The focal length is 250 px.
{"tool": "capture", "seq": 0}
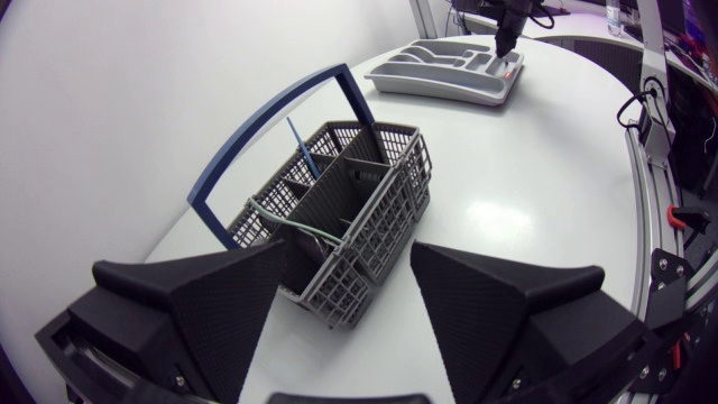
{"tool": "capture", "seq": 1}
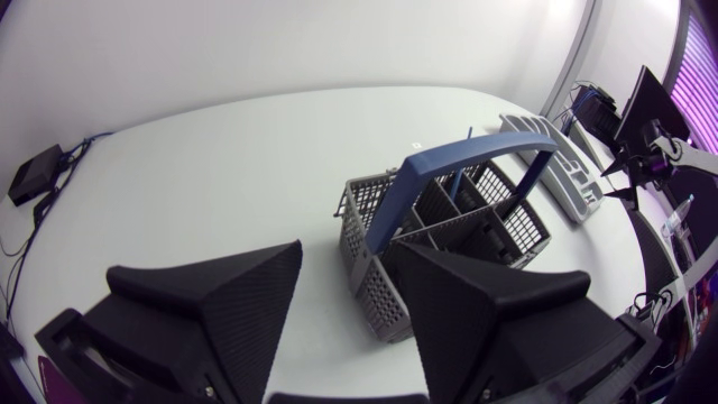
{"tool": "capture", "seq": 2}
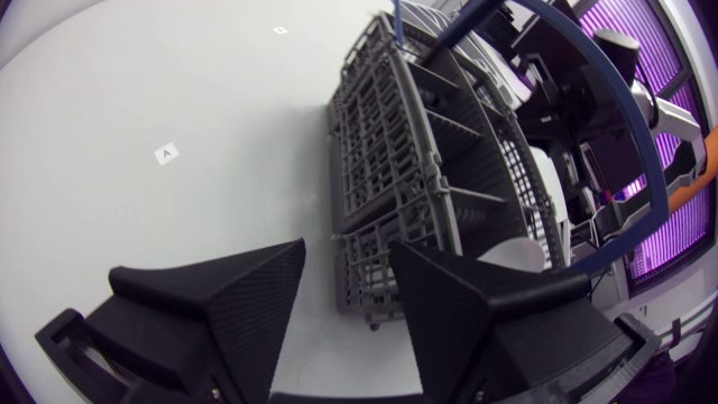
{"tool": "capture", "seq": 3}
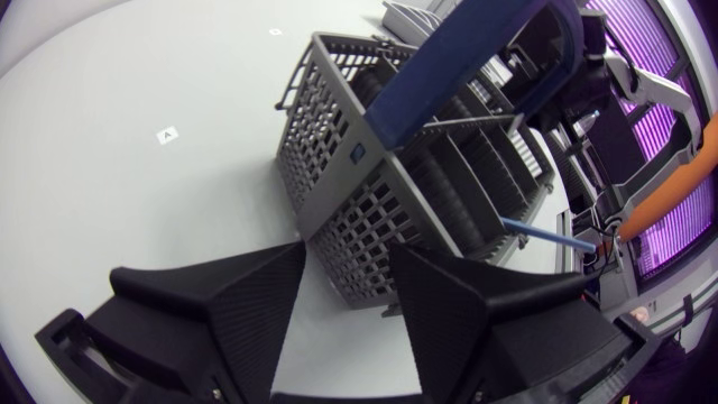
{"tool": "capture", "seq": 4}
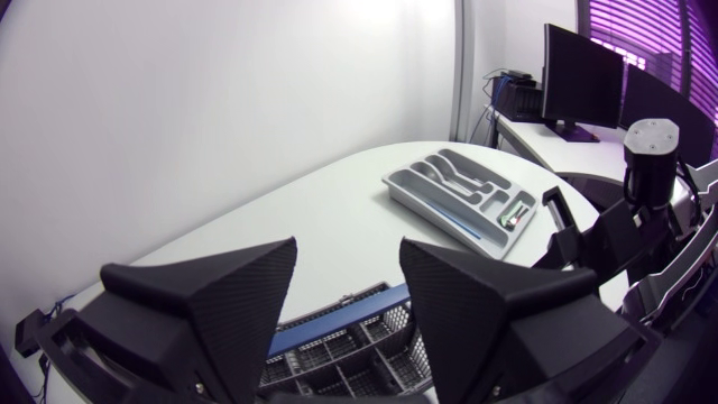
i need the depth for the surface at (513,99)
105.0 cm
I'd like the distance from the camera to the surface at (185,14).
39.7 cm
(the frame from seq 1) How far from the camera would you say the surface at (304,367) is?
21.9 cm
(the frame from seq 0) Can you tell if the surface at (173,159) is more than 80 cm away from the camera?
No
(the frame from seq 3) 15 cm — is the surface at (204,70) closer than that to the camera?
No
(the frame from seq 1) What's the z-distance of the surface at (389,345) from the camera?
24.7 cm
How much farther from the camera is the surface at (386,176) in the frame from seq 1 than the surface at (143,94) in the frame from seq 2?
10.1 cm
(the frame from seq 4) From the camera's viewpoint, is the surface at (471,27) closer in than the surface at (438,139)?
Yes
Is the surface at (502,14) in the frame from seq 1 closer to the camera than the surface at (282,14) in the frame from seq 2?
No
